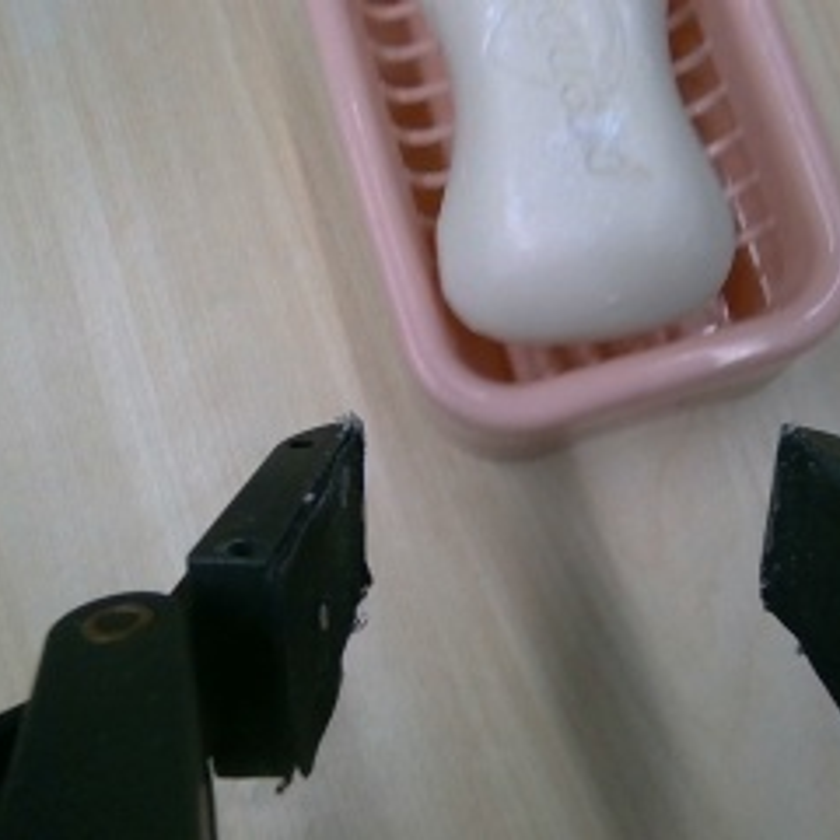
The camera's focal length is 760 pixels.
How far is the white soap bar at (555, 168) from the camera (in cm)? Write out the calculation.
Actual span ≈ 4.3 cm
Edge pixels: (448, 174), (706, 160)
Span in the image = sqrt((706 - 448)^2 + (174 - 160)^2) = 258 px
Distance from the camera = focal length * actual span / span in the image = 760 * 4.3 / 258 = 12.7 cm
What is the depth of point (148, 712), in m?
0.056
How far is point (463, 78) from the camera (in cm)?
12.9
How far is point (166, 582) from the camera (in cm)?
15.9
